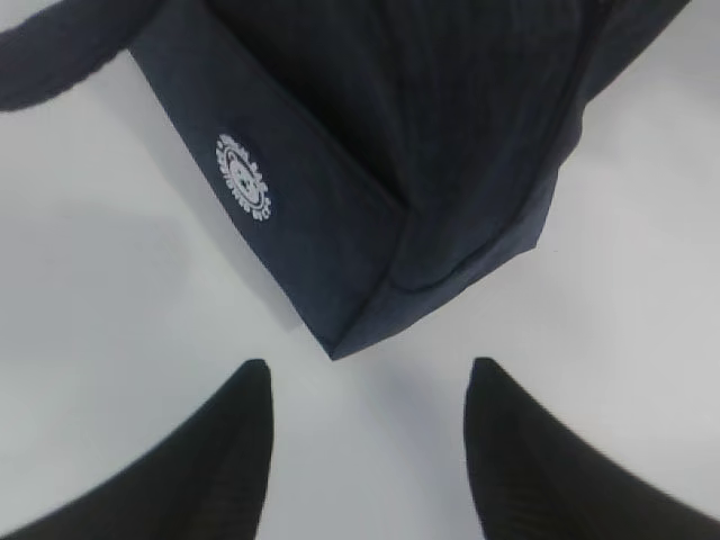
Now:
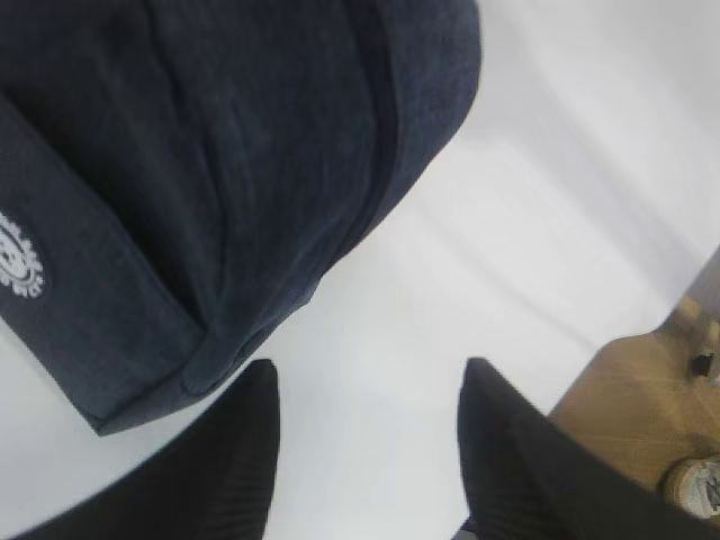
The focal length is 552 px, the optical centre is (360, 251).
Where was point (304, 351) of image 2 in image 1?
[555, 328]
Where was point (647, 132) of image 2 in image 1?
out of view
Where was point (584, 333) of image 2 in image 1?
out of view
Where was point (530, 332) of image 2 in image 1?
out of view
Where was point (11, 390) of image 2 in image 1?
[295, 366]
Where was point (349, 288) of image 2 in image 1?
[598, 261]
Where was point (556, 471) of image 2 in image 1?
on the gripper
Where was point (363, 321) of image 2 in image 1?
[617, 295]
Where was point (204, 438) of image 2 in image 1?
on the gripper
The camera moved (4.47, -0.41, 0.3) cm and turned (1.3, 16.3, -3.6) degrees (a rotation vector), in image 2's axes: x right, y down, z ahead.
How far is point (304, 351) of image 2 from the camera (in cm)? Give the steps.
In image 1: (555, 328)
Lens distortion: small
With the camera's turn undone = (555, 328) rotated by (-1.3, -16.3, 3.6) degrees = (386, 343)
Shift in x = 386 − 304 = 82 px
Pixels from centre = 386 − 360 = 26 px
Depth = (focal length × move right − pixels from centre × move ahead) / shift = (552 × 4.47 − 26 × 0.3) / 82 = (2467.44 − 7.8) / 82 = 2459.64 / 82 = 30.0 cm
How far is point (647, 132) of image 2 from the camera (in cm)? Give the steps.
In image 1: out of view, so can't triangulate
Depth by eye ≈ 45.2 cm
